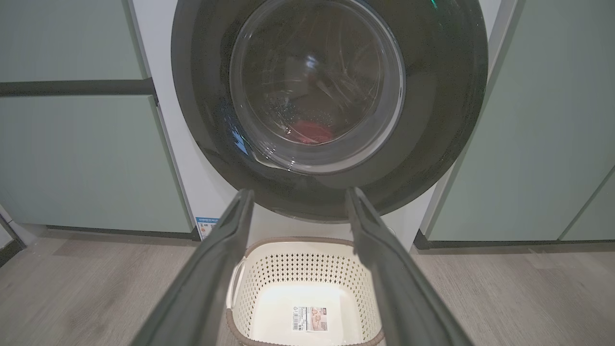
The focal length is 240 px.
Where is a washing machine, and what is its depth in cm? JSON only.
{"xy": [321, 92], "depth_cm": 46.1}
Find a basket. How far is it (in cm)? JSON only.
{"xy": [300, 287], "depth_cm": 61.0}
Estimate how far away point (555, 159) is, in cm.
51.2
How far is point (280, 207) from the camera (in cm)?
49.5
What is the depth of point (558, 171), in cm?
53.0
